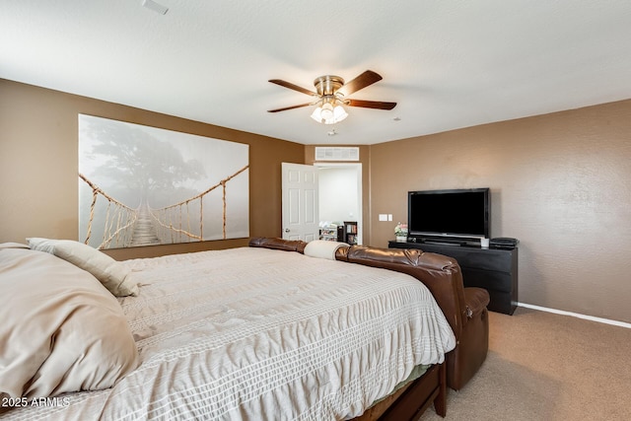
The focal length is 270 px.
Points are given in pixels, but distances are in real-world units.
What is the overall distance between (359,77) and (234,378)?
2.06m

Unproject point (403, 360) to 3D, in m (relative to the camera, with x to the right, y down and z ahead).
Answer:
(0.45, 0.76, 1.38)

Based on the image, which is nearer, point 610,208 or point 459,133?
point 610,208

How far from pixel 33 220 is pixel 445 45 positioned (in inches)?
160

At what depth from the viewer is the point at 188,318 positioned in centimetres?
113

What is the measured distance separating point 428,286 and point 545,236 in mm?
2889

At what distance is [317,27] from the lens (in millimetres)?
1843

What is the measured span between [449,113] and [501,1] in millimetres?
2045

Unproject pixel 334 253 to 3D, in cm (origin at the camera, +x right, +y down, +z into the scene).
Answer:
(16, 36, 226)

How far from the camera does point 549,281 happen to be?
350cm

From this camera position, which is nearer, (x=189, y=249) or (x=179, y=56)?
(x=179, y=56)

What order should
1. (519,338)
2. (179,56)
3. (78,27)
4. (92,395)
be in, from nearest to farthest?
(92,395), (78,27), (179,56), (519,338)

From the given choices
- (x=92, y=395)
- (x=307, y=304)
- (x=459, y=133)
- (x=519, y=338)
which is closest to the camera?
(x=92, y=395)

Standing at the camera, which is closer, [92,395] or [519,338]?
[92,395]

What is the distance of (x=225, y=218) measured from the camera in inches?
160

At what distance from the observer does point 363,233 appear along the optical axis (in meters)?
5.34

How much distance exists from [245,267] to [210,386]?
1305 millimetres

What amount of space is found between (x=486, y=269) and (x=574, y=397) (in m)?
1.76

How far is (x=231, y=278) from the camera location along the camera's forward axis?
1752 millimetres

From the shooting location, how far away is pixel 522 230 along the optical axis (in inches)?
146

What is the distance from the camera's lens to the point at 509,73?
2465mm

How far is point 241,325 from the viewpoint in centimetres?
103

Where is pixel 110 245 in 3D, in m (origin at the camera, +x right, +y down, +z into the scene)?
(-2.34, 0.41, 3.11)
